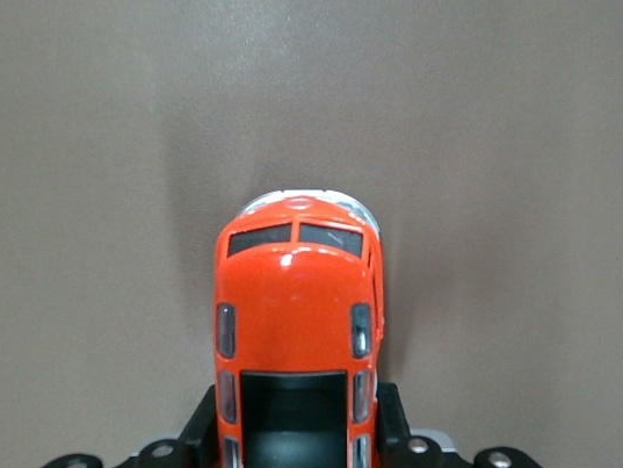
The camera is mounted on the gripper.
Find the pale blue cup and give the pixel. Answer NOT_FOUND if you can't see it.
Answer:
NOT_FOUND
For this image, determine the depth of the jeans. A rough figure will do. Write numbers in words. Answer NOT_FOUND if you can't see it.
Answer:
NOT_FOUND
Estimate the true distance between the surface at (440, 95) and the surface at (541, 206). A rough figure will do. Write numbers in words.
Answer:
Five centimetres.
Locate the bus with one point. Answer NOT_FOUND if you can't see it.
Answer:
(296, 303)
Of the surface at (559, 386) and the surface at (138, 460), which sits deeper in the scene?
Answer:
The surface at (559, 386).
